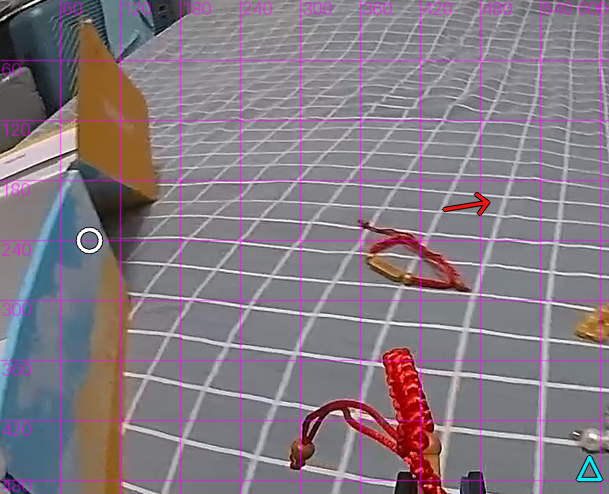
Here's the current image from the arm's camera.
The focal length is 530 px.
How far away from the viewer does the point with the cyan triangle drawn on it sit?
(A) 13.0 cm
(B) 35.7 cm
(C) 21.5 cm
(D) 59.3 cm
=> (C)
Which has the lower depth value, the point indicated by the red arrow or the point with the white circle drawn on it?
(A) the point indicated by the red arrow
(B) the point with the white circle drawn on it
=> (B)
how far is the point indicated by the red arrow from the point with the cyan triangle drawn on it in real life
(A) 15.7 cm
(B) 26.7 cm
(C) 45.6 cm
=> (B)
